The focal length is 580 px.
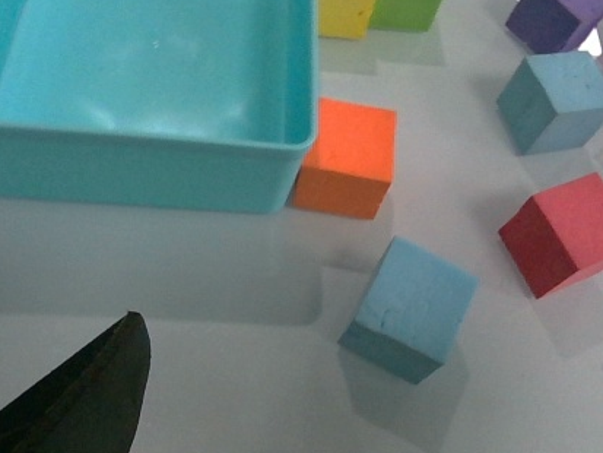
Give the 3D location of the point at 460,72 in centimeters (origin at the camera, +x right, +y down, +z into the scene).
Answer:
(14.1, -13.7, 50.8)

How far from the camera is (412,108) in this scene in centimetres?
48.2

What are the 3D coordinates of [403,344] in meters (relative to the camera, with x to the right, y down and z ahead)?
(0.058, 0.066, 0.329)

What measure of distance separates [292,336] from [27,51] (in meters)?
0.302

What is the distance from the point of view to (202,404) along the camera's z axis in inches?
14.13

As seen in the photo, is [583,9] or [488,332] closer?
[488,332]

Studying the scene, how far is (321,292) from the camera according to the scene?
400 mm

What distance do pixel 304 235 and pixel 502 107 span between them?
0.212 metres

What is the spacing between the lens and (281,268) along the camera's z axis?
40.4 centimetres

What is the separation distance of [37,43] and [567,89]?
1.353 feet

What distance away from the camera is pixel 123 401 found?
0.301 ft

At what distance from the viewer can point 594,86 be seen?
0.437m

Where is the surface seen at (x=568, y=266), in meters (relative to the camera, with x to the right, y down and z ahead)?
(0.174, 0.026, 0.372)

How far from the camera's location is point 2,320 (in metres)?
0.367

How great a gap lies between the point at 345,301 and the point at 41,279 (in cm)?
19.9

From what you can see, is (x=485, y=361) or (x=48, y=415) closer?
(x=48, y=415)

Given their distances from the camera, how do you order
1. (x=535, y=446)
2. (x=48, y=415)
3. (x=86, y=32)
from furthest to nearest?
(x=86, y=32), (x=535, y=446), (x=48, y=415)

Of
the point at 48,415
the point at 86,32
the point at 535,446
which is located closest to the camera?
the point at 48,415

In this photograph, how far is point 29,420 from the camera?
0.074 m

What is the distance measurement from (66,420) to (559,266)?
36.7 centimetres

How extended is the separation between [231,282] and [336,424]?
0.375 ft

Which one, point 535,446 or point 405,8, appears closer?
point 535,446

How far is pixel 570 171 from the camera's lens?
47.5 centimetres
